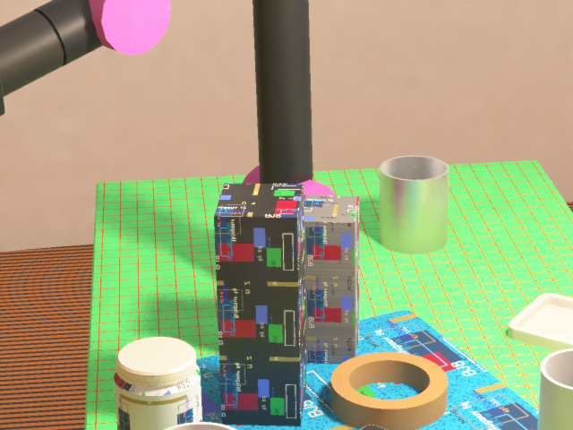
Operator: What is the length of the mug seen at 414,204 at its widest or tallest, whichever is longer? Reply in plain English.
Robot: Lengthwise, the mug seen at 414,204 comes in at around 0.12 m.
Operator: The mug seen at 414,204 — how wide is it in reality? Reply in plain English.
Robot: The physical width of the mug seen at 414,204 comes out to 0.08 m.
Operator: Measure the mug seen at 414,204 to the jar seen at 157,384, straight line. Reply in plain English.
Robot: The distance of the mug seen at 414,204 from the jar seen at 157,384 is about 0.53 m.
